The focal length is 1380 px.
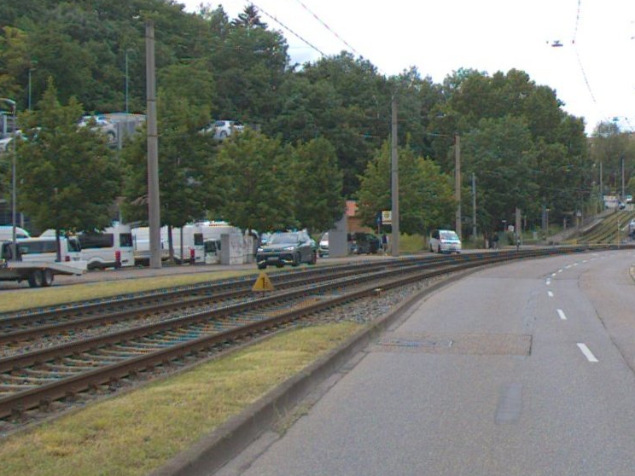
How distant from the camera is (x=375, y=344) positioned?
754 inches

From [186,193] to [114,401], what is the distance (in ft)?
196

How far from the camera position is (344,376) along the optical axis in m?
15.1

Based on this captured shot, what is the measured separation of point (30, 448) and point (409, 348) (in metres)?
9.64

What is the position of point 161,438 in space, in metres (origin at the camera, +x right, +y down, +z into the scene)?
(-1.05, 1.30, 9.68)

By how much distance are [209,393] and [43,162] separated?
162 feet

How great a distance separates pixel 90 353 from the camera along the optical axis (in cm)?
1860

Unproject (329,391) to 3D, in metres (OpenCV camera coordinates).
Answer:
(0.13, 1.43, 13.67)

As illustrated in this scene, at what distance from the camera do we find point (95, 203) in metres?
63.0

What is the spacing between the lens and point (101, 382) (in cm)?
1436

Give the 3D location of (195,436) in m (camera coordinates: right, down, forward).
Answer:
(-0.81, 1.27, 9.53)

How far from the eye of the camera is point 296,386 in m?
12.5

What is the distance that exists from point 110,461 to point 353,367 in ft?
25.5

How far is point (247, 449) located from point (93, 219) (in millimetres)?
51525

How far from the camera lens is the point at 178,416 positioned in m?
10.6

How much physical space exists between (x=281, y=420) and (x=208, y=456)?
8.33 feet

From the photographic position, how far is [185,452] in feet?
29.1

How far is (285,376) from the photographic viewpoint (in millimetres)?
13274
